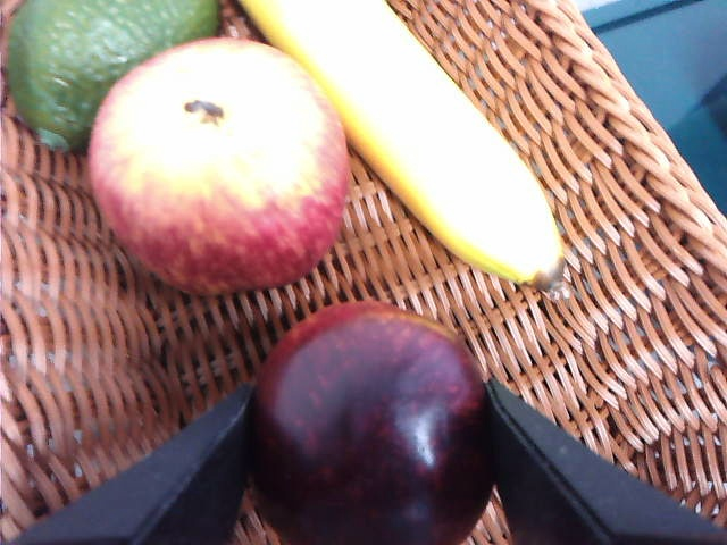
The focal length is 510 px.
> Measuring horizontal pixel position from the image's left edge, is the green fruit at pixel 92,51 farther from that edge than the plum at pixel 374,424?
no
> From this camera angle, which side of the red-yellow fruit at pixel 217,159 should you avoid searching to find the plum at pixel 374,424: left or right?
left
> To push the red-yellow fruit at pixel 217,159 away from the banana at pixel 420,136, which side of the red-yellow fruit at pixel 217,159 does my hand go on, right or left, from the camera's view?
right
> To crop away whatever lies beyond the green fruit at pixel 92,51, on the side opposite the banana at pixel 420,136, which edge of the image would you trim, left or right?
left
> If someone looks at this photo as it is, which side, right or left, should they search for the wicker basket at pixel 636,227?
right
